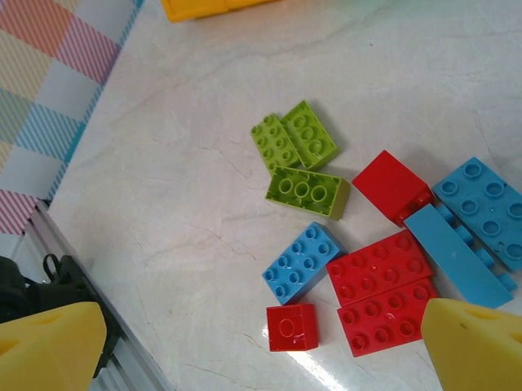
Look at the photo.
Camera's-eye view: which sideways move, left or right, would risk hitting the blue brick near (486, 204)?

right

From the camera, which is not to the right of the other, the lime green lego near (321, 195) or the blue brick near (486, 204)?

the lime green lego

With only the camera's flash as light, would the lime green brick near (272, 142) receive less flash light than the blue brick near (486, 204)?

yes

If the two objects were actually the same size, which would look bigger in the image, the lime green brick near (272, 142) or the blue brick near (486, 204)?

the blue brick

